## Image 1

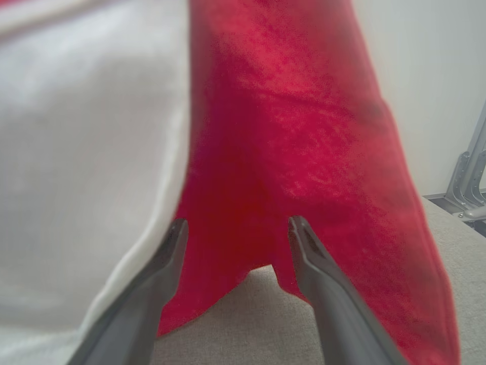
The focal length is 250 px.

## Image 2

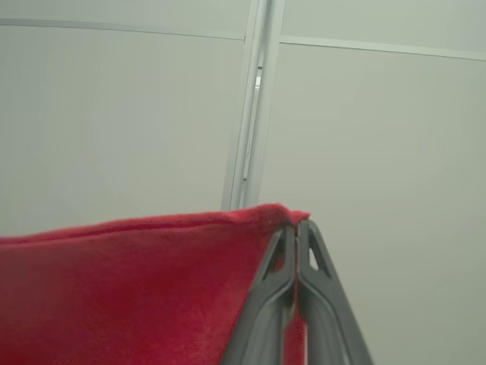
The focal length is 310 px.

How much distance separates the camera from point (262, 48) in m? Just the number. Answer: 0.706
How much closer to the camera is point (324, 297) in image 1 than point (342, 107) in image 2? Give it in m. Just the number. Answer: 0.584
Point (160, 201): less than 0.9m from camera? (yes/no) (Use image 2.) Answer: Yes
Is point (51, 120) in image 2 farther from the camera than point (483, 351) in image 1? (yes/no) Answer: Yes
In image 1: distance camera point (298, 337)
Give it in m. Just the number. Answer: 0.181
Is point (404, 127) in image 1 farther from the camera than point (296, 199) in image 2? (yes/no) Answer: Yes
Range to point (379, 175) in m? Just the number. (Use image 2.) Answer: 0.612
